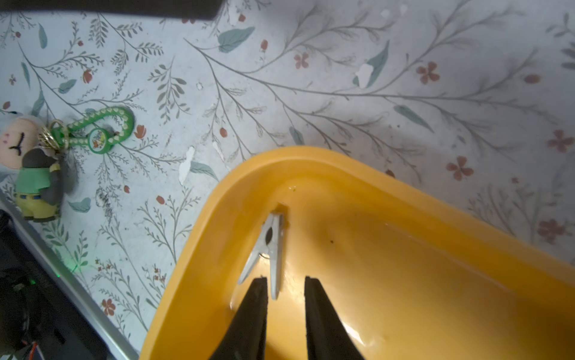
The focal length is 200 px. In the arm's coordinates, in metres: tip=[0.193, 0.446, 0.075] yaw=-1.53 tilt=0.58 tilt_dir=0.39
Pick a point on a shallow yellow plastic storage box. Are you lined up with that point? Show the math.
Shallow yellow plastic storage box: at (436, 288)
Going straight down, the gripper lands at: (301, 257)
Error right in the image ~ 0.087 m
Error up in the image ~ -0.013 m
Image right, in the arm's axes = (cos(yaw), sin(yaw)) = (cos(-1.53), sin(-1.53)) = (0.041, -0.999)
Image up, in the arm's axes = (-sin(yaw), cos(yaw)) = (0.999, 0.041)
Move = error right * image right + error up * image up = 0.087 * (0.041, -0.999) + (-0.013) * (0.999, 0.041) = (-0.009, -0.087) m
Goal = tip + move = (0.193, 0.446) + (-0.009, -0.087) = (0.184, 0.359) m
Length of the move = sqrt((-0.009)**2 + (-0.087)**2) = 0.087 m
Lined up (within 0.02 m)? 0.087 >= 0.02, so no
